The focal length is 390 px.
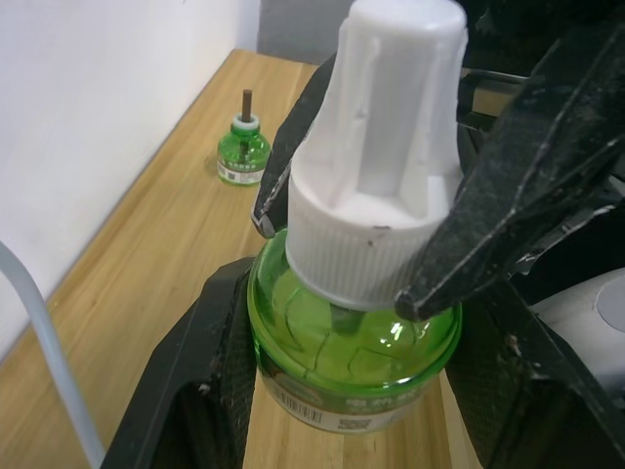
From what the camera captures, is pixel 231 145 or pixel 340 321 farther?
pixel 231 145

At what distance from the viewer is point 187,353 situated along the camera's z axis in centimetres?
6.3

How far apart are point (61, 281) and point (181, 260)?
7.8cm

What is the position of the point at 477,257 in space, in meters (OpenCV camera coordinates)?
(0.027, 0.004, 0.062)

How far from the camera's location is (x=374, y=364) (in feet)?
0.216

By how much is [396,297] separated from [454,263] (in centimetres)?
1.2

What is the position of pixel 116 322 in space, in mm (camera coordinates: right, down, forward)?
(-118, 55, 239)

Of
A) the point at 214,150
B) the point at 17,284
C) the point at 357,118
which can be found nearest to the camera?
the point at 357,118

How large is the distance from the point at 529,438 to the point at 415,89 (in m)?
0.057

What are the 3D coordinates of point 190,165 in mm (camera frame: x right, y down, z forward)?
(-107, -62, 354)

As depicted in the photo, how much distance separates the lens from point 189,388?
0.058 metres

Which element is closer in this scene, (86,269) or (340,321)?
(340,321)

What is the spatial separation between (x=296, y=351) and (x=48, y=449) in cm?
18.5

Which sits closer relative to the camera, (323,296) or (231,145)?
(323,296)

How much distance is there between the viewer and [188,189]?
1.097 feet

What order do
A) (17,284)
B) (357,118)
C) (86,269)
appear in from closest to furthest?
(357,118), (17,284), (86,269)

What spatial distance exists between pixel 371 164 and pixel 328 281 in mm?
19

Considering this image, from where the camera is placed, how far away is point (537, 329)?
0.063 meters

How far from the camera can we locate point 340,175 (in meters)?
0.056

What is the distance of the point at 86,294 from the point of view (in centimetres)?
25.2

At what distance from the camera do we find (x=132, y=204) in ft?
1.026

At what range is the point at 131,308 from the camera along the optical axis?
0.814ft
